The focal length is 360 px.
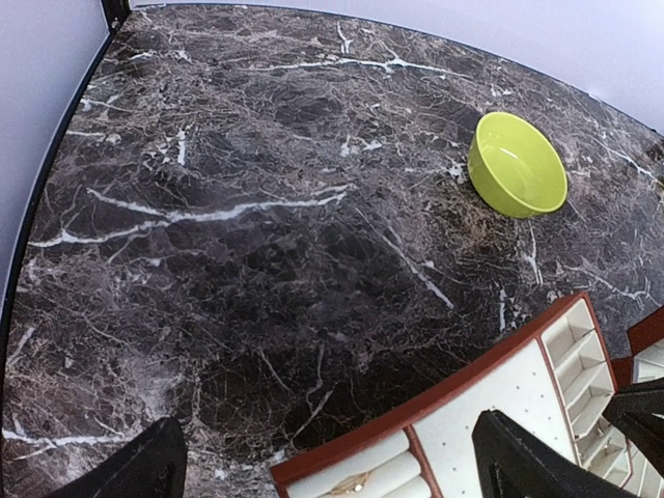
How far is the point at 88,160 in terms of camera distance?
0.271 m

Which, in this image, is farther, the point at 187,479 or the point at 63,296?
the point at 63,296

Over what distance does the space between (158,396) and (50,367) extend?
9.3 centimetres

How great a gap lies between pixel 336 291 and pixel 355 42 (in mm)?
312

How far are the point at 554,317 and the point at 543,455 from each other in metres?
0.137

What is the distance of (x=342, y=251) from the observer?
282mm

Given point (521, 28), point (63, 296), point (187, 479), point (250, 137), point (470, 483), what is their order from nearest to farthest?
point (470, 483), point (187, 479), point (63, 296), point (250, 137), point (521, 28)

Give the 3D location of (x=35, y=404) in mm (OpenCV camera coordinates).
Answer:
(-219, 117, 192)

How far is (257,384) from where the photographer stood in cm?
23.4

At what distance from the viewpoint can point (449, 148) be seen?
346mm

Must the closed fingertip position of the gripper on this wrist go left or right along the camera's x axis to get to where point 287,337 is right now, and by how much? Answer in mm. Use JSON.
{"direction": "left", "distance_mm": 28}

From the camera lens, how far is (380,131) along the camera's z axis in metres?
0.336

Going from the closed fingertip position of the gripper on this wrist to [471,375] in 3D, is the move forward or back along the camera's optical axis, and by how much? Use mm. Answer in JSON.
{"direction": "forward", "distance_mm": 58}

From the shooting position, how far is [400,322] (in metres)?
0.269

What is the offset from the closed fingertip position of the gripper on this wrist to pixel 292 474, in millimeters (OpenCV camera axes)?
(-14, 32, 26)

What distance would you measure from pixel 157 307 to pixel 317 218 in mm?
144

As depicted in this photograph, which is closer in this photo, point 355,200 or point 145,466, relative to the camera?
point 145,466

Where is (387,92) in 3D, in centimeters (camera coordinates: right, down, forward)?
(7.0, -17.2, 36.0)

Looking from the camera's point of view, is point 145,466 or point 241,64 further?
point 241,64

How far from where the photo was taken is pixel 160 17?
356mm

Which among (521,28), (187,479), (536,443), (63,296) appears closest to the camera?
(536,443)

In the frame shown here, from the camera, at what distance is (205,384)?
22.7cm

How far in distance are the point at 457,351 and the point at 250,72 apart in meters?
0.334

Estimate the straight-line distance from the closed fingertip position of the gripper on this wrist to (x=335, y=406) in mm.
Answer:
156

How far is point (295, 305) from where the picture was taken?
26.0cm

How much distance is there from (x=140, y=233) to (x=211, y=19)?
29.6cm

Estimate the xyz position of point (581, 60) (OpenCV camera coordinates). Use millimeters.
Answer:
(452, -332, 446)
